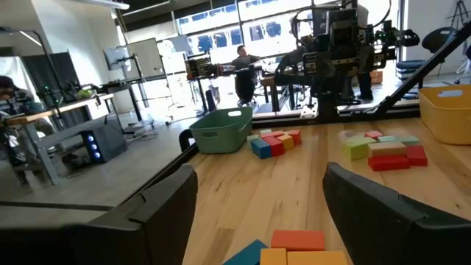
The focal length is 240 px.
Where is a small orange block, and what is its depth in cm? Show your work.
Position in the image: (296, 240)
Edge pixels: (271, 240), (323, 241)
Size in the image = √((323 - 271)² + (241 - 240)²) = 52 px
Physical size ≈ 6.0 cm
Distance from the camera = focal length · physical size / size in the image = 240 · 6.0 / 52 = 27.7 cm
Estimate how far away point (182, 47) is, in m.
3.63
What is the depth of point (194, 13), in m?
3.84
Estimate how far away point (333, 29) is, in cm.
53.8
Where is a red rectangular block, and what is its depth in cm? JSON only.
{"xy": [416, 152], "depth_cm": 42.6}
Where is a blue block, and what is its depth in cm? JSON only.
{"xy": [260, 147], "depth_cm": 56.2}
